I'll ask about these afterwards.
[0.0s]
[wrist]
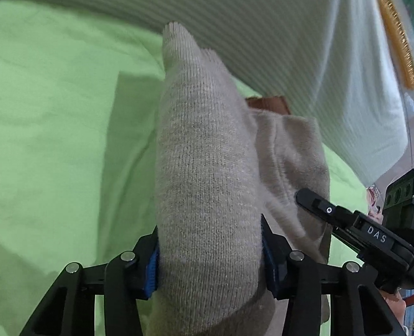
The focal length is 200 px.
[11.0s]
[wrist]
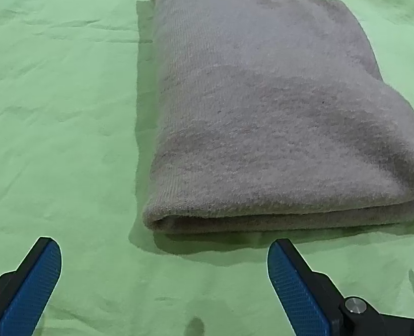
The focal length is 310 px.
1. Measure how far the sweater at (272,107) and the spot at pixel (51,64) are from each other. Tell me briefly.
Around 21.4 centimeters, point to point.
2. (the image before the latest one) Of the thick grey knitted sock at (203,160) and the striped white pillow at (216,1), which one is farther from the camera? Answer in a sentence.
The striped white pillow is further away.
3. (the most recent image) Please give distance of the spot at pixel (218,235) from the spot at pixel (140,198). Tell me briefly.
About 5.8 centimeters apart.
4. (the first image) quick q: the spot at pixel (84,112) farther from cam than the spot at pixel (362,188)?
No
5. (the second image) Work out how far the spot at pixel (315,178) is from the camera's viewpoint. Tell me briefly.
Looks like 18.1 centimeters.
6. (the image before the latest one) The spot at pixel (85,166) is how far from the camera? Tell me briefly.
Roughly 15.4 centimeters from the viewpoint.
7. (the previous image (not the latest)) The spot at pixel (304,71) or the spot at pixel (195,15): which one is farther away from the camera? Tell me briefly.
The spot at pixel (304,71).
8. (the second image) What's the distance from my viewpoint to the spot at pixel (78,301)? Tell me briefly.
Around 16.0 centimeters.
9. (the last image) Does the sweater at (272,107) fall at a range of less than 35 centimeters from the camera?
Yes
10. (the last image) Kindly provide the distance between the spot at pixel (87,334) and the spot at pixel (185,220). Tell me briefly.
Somewhere around 9.1 centimeters.
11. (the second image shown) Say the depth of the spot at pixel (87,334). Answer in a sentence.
It's about 15.1 centimeters away.
